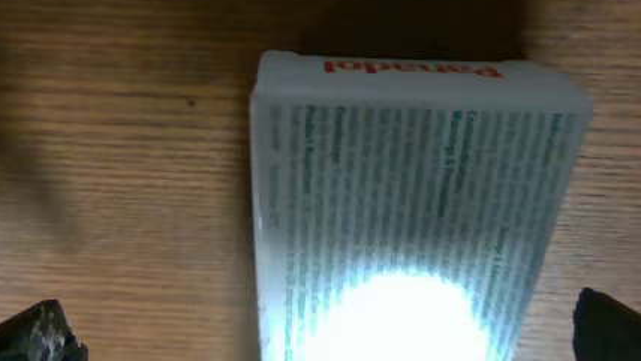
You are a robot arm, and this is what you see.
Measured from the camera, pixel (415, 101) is 2.8 in away.
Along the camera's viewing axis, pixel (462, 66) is 3.4 in out.
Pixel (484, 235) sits 3.2 in from the camera.
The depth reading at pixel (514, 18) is 3.6 in.
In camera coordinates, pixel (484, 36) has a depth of 3.6 in.
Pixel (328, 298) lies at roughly 3.4 in from the camera.
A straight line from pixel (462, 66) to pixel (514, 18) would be 0.7 in long.
